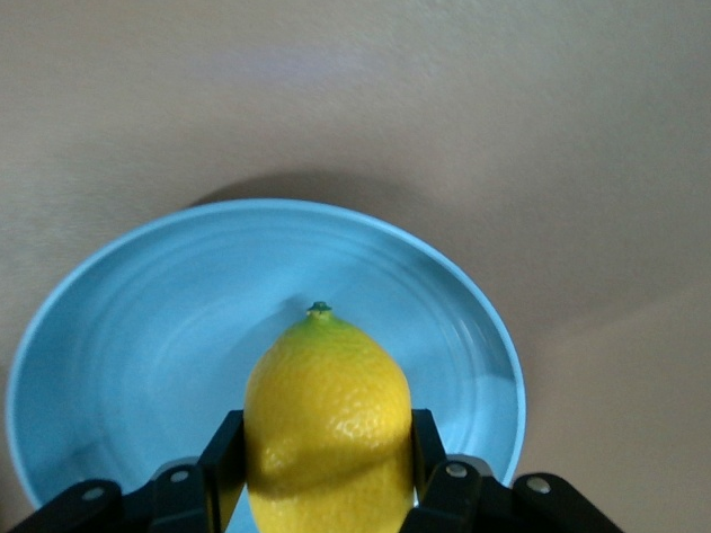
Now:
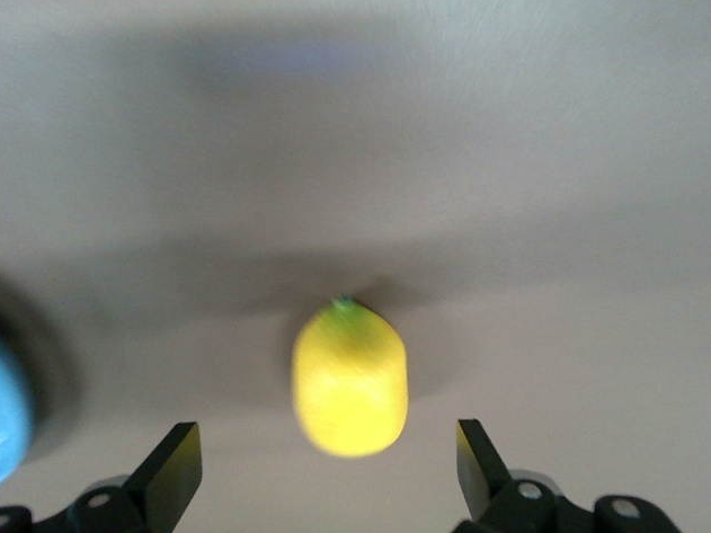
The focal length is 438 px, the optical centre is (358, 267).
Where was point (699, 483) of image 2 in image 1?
out of view
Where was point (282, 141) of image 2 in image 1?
out of view
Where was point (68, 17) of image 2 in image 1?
out of view
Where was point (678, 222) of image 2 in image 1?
out of view
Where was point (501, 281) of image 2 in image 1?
out of view
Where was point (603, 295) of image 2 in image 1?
out of view
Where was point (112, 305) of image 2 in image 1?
[570, 213]
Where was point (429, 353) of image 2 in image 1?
out of view
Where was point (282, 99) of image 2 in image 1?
out of view
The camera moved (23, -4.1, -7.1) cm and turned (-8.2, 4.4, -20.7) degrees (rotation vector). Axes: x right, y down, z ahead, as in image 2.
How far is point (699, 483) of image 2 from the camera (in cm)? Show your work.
Same point in image 1: out of view, so can't triangulate
Depth by eye ≈ 32.4 cm
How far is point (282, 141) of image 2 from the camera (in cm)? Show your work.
Same point in image 1: out of view, so can't triangulate
Depth by eye ≈ 21.1 cm
